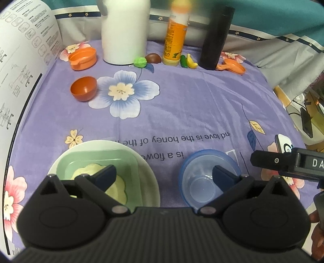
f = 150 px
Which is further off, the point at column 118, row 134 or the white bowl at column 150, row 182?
the point at column 118, row 134

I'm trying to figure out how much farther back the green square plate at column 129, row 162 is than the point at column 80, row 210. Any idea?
17.6 cm

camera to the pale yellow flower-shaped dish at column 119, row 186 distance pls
20.5 cm

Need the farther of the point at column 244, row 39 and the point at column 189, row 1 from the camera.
the point at column 244, row 39

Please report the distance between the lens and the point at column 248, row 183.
8.0 cm

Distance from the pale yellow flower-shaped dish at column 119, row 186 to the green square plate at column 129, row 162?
4.1 cm

